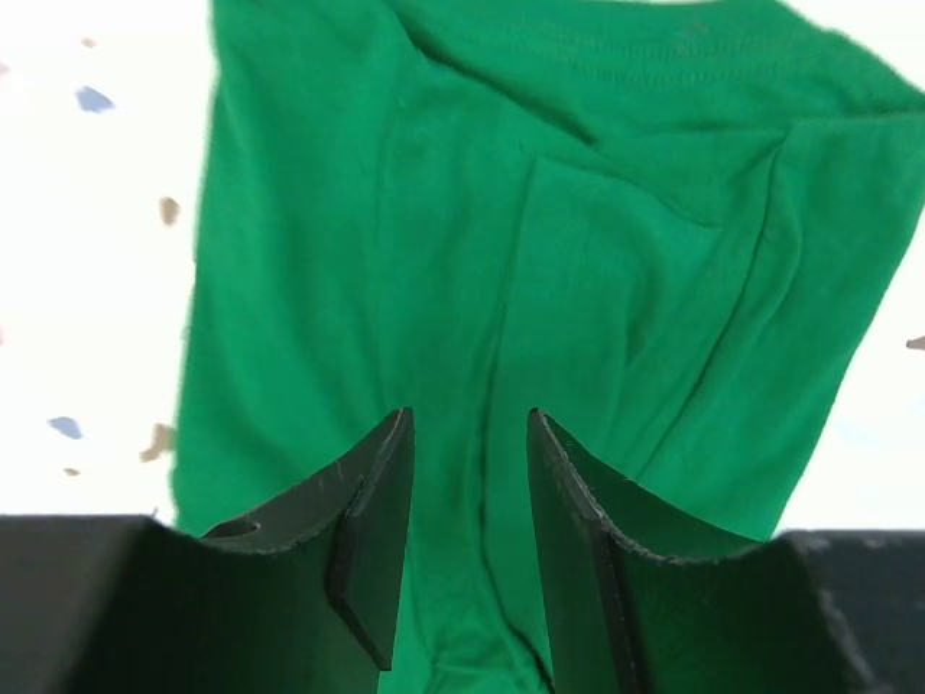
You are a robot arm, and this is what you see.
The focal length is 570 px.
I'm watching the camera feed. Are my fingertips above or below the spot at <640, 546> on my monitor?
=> In the photo, the fingertips are above the spot at <640, 546>.
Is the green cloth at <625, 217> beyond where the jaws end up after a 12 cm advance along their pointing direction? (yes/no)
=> no
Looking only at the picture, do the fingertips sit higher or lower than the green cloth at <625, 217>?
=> The fingertips are lower in the picture.
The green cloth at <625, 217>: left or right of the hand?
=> The answer is right.
